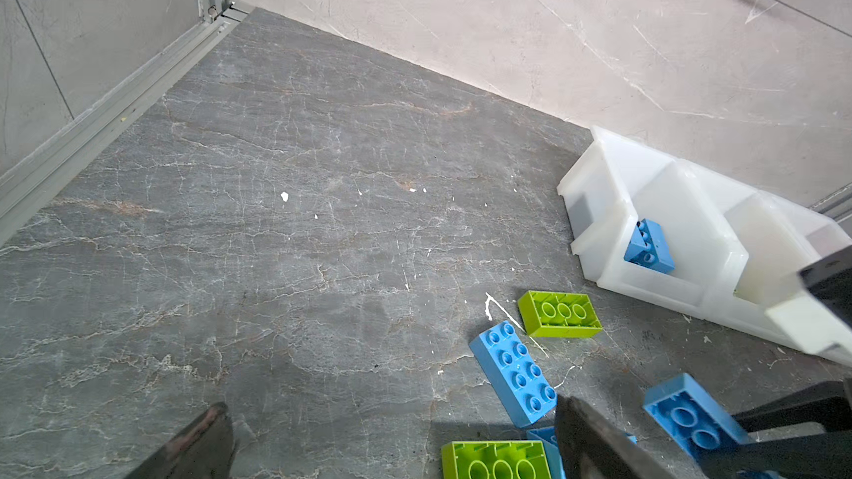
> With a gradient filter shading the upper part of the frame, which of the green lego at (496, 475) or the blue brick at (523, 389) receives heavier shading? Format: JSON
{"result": "the blue brick"}
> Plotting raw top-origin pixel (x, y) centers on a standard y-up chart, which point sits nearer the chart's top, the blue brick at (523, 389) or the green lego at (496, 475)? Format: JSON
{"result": "the green lego"}
